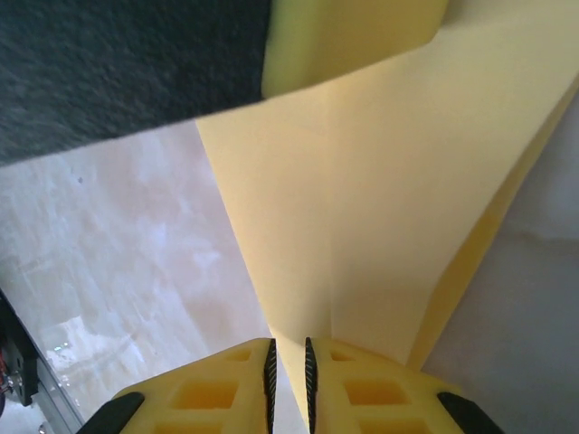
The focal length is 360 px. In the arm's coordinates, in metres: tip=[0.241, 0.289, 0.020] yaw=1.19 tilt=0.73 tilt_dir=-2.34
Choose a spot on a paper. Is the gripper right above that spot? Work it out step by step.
Paper: at (380, 208)
Going straight down, the gripper lands at: (313, 340)
Error right in the picture ~ 0.019 m
Error up in the picture ~ 0.040 m
Picture right, in the arm's axes = (cos(yaw), sin(yaw)) = (cos(1.19), sin(1.19)) = (0.372, 0.928)
Picture up, in the arm's axes = (-sin(yaw), cos(yaw)) = (-0.928, 0.372)
Move = error right * picture right + error up * picture up = 0.019 * (0.372, 0.928) + 0.040 * (-0.928, 0.372) = (-0.030, 0.033) m
Goal = tip + move = (0.241, 0.289) + (-0.030, 0.033) = (0.211, 0.322) m
Length of the move = sqrt((-0.030)**2 + 0.033**2) = 0.045 m
Lined up (within 0.02 m)? 0.045 >= 0.02, so no
